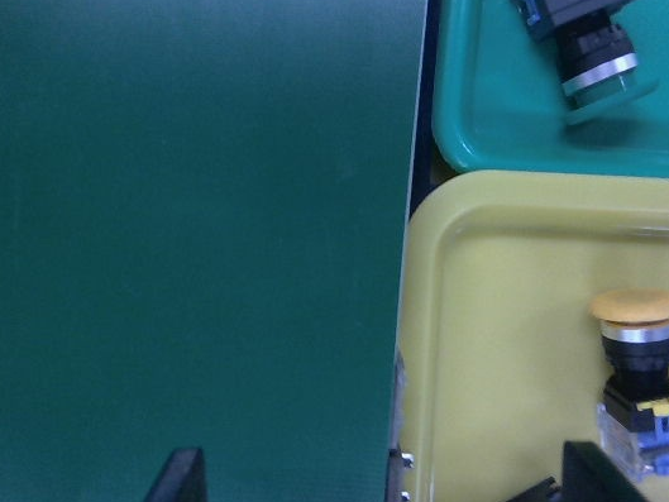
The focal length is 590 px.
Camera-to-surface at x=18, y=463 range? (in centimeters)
Relative to the camera, the surface at x=18, y=463 sits at a depth of 21cm.
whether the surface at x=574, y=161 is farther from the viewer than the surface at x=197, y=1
Yes
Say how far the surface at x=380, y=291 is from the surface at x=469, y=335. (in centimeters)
The vector from the surface at x=380, y=291 to the surface at x=469, y=335 has a length of 9cm.
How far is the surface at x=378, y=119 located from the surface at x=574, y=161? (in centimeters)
distance from the surface at x=378, y=119 to the surface at x=574, y=161 is roughly 10cm
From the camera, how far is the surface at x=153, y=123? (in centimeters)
The surface at x=153, y=123 lies at roughly 19cm from the camera.
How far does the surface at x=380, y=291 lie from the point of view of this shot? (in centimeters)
The camera is separated from the surface at x=380, y=291 by 20cm.
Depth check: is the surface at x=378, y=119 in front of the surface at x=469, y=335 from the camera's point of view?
Yes
